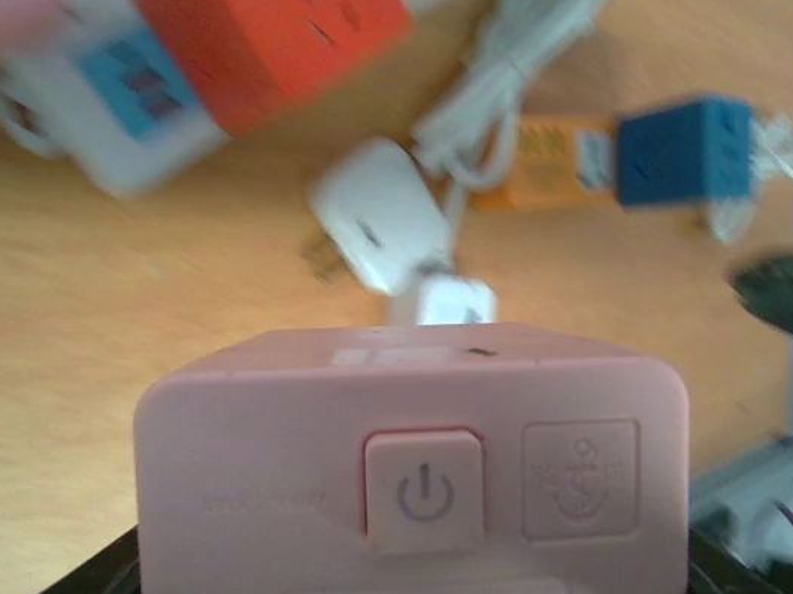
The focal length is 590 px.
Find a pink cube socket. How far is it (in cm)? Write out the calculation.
Pixel: (409, 472)
Opposite edges: (139, 501), (687, 501)
Apparent size = 687 − 139 = 548 px
True size ≈ 5.8 cm
Distance from the camera = focal length × true size / apparent size = 590 × 5.8 / 548 = 6.2 cm
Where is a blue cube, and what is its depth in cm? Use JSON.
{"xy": [690, 148], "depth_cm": 33.8}
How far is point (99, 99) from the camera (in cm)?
20.3
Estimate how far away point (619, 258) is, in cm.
41.9
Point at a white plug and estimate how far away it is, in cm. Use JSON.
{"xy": [384, 232], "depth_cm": 28.5}
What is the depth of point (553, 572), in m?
0.061
